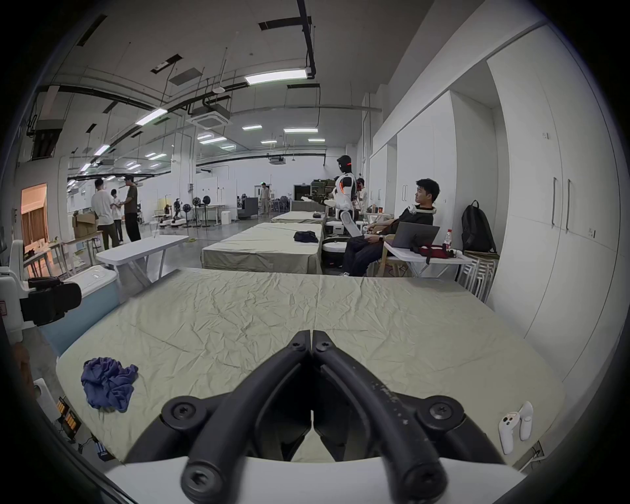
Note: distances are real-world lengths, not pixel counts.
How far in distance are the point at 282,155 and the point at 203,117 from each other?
4130 millimetres

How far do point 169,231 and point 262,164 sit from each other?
15.277ft

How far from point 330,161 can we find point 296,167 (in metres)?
1.46

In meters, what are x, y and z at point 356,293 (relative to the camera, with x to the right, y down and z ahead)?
(0.213, 0.211, 0.929)

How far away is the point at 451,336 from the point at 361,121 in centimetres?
822.3

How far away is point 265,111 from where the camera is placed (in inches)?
216.35

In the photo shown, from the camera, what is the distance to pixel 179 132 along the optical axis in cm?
556.6

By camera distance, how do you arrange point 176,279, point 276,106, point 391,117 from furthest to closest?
1. point 276,106
2. point 391,117
3. point 176,279

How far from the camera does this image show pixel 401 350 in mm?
539

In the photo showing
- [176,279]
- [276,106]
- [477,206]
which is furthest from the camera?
[276,106]

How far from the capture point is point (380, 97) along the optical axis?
467.8cm

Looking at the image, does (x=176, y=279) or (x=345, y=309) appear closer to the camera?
(x=345, y=309)

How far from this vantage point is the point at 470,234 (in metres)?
1.29

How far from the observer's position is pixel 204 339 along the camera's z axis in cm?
54.6

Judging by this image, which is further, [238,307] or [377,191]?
[377,191]

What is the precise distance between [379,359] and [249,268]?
1.37 metres

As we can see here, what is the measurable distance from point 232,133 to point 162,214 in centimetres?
473.3

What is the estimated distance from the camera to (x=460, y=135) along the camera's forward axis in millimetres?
1237

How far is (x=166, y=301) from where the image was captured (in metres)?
0.71

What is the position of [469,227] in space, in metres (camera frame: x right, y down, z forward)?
(1.402, -0.228, 1.310)

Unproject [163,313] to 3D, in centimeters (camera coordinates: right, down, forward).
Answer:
(-68.2, 27.3, 62.7)

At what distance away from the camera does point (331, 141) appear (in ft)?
23.12

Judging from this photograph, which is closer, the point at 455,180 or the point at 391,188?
the point at 455,180
